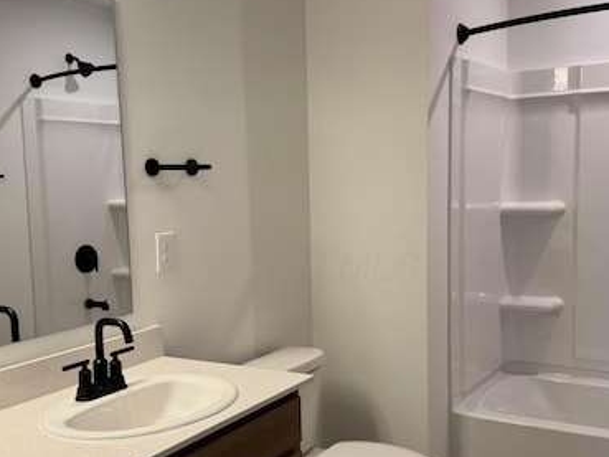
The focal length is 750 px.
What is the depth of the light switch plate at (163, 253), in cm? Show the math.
Endpoints: (164, 231), (166, 273)
Actual size: about 13.1 cm
Apparent size = sqrt((166 - 164)^2 + (273 - 231)^2) = 42 px
Distance from the camera = focal length * actual size / apparent size = 750 * 13.1 / 42 = 233.9 cm
